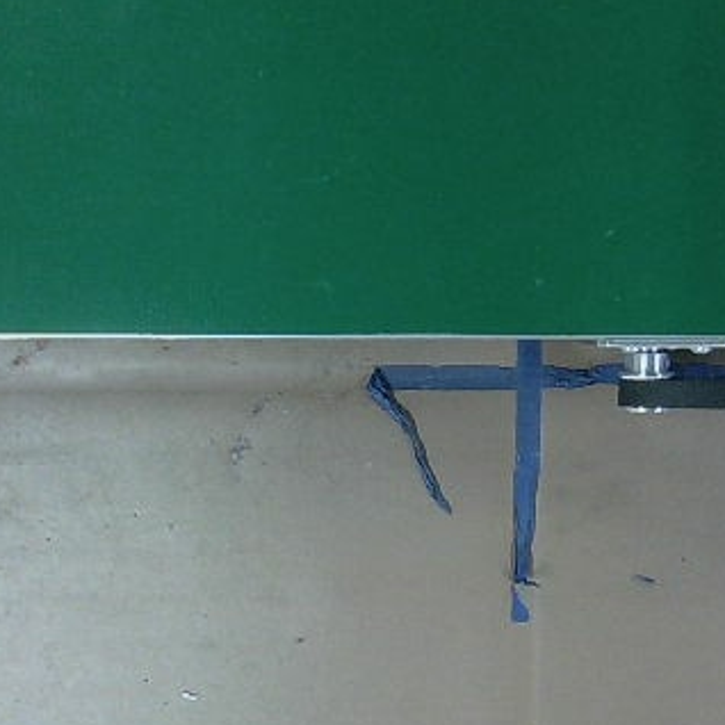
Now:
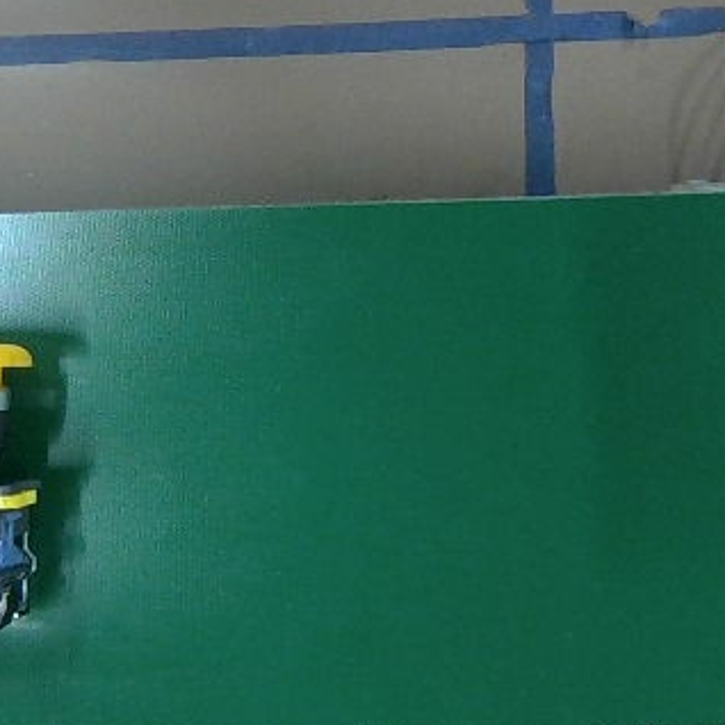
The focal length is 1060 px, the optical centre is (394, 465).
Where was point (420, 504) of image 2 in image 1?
[420, 141]
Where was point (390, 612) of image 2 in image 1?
[392, 234]
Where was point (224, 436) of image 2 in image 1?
[252, 78]
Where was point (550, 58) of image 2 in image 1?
out of view
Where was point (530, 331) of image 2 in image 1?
out of view
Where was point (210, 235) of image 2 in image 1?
out of view
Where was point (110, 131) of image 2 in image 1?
out of view
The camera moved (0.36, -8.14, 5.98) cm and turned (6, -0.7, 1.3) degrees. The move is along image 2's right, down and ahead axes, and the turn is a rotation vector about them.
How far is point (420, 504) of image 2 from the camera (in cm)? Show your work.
Same point in image 1: (420, 141)
Lens distortion: small
Without the rotation = (420, 141) rotated by (-6, 0.7, -1.3) degrees = (426, 258)
Shift in y = 258 - 504 = -246 px
Pixels from centre = 258 - 465 = -207 px
Depth = (focal length · move down - pixels from centre · move ahead) / shift = (1060 · (-8.14) - (-207) · 5.98) / (-246) = (-8628.4 - (-1237.86)) / (-246) = -7390.54 / (-246) = 30.0 cm
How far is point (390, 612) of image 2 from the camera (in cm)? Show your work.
Same point in image 1: (392, 234)
Lens distortion: small
Without the rotation = (392, 234) rotated by (-6, 0.7, -1.3) degrees = (401, 348)
Shift in y = 348 - 612 = -264 px
Pixels from centre = 348 - 465 = -117 px
Depth = (focal length · move down - pixels from centre · move ahead) / shift = (1060 · (-8.14) - (-117) · 5.98) / (-264) = (-8628.4 - (-699.66)) / (-264) = -7928.74 / (-264) = 30.0 cm
